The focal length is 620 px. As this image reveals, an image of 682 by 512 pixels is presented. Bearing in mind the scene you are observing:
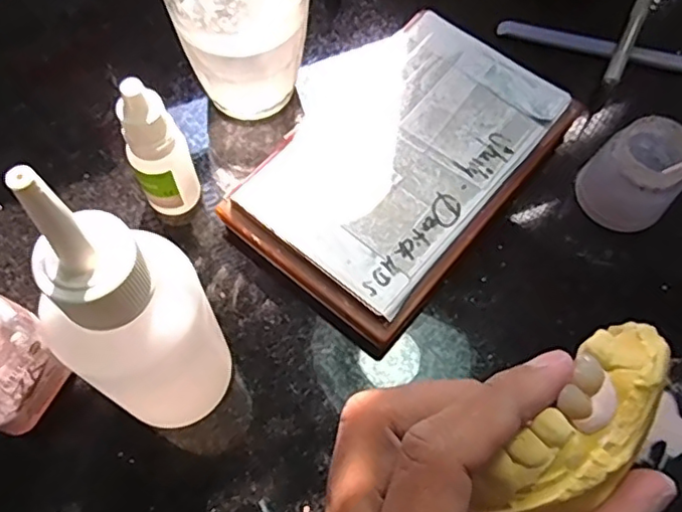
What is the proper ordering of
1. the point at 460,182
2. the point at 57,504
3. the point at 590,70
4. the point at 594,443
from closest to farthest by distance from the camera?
1. the point at 594,443
2. the point at 57,504
3. the point at 460,182
4. the point at 590,70

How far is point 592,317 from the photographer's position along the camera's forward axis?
0.273 metres

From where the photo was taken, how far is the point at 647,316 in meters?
0.275

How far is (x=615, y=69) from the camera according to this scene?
1.043 ft

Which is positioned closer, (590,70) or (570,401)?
(570,401)

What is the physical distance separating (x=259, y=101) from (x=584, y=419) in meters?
0.209

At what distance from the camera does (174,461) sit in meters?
0.239

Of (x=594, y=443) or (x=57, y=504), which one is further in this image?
(x=57, y=504)

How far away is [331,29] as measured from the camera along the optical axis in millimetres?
341

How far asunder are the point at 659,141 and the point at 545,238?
0.064 m

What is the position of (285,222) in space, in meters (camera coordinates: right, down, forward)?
(-0.024, -0.014, 0.264)

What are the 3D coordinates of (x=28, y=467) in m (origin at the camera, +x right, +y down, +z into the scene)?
(-0.123, 0.083, 0.235)

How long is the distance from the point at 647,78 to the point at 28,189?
12.24 inches

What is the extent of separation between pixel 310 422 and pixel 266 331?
4.3 centimetres

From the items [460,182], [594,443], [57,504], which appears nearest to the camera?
[594,443]

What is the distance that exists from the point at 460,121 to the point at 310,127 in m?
0.069

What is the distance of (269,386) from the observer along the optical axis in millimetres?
254

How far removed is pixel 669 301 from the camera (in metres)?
0.277

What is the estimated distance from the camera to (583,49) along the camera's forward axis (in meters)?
0.333

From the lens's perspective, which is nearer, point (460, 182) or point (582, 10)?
point (460, 182)

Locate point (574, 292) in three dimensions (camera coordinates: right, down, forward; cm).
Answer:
(10.3, 1.6, 27.8)

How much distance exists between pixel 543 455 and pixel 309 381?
0.118 meters

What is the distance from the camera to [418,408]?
0.542 ft
